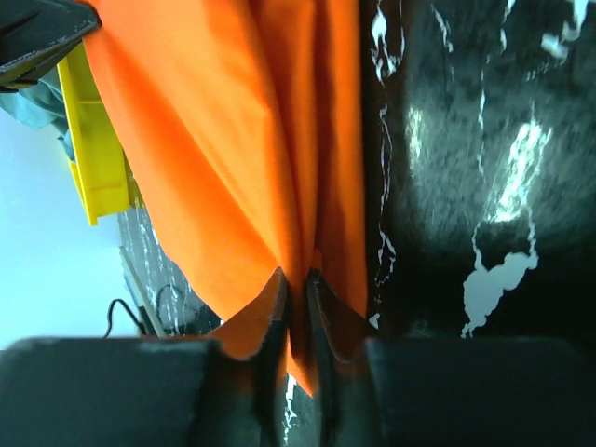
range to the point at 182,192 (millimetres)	203
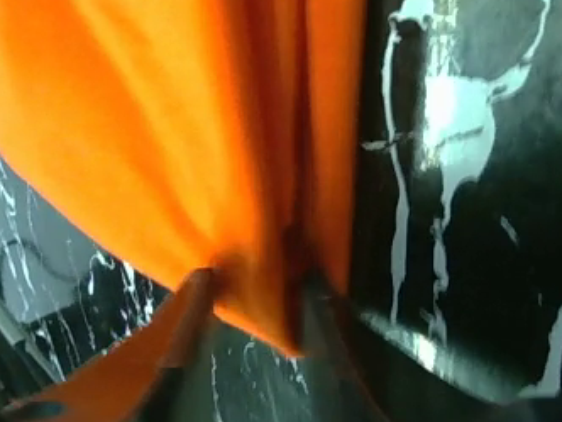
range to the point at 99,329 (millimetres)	318
